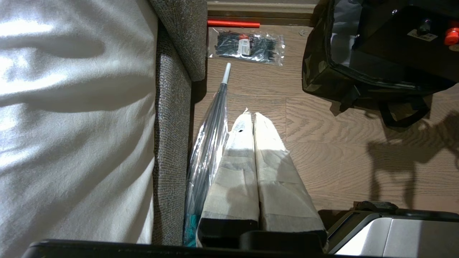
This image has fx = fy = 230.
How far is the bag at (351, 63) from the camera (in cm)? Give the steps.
Physical span ≈ 34.1 cm
Opposite edges: (312, 31), (419, 119)
Span in the image = √((419 - 312)² + (119 - 31)²) = 139 px
Distance = focal length × physical span / span in the image = 230 × 34.1 / 139 = 56.4 cm
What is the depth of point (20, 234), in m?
0.14
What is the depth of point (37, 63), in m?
0.15
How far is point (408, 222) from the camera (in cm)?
37.5
